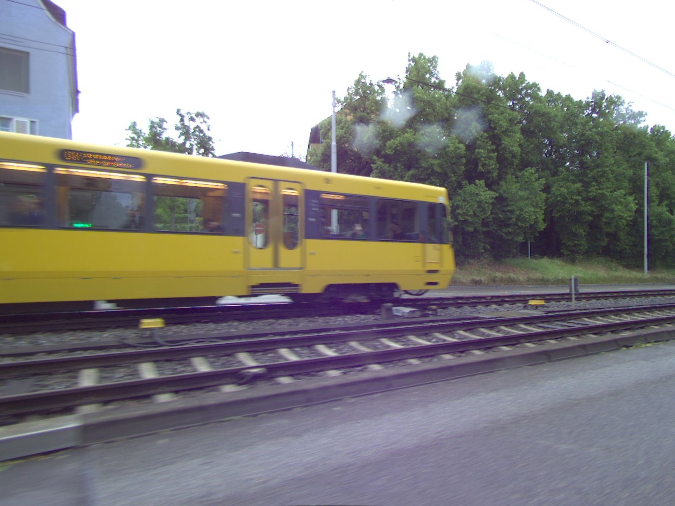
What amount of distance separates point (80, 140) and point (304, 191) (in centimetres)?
475

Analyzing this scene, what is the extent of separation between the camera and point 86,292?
7.92 m

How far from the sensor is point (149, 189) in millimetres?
10763

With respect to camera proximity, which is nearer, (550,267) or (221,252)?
(221,252)

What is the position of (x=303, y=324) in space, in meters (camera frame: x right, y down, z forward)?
(-0.68, 1.39, 8.37)

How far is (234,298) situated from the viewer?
31.3ft

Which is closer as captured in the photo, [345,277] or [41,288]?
[41,288]

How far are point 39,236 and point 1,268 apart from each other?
30.9 inches

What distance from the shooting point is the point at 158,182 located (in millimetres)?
10621

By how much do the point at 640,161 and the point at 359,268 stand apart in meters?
40.7

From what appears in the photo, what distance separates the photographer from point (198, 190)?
36.8ft

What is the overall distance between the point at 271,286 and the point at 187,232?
225 centimetres

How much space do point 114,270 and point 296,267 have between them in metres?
3.90

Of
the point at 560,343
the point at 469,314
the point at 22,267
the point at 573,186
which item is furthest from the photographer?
the point at 573,186

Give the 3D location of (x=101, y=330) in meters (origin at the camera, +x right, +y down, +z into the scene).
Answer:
(-4.36, 1.38, 7.62)

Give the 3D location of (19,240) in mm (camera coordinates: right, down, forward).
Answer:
(-5701, -214, 7373)

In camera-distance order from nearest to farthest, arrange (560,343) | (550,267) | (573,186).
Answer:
1. (560,343)
2. (550,267)
3. (573,186)

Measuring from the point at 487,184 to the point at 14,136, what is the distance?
96.9ft

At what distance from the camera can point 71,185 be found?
9.94 meters

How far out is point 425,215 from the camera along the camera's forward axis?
12.8 m

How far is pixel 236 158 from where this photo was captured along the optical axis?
9.54 metres

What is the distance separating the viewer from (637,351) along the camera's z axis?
6854 millimetres
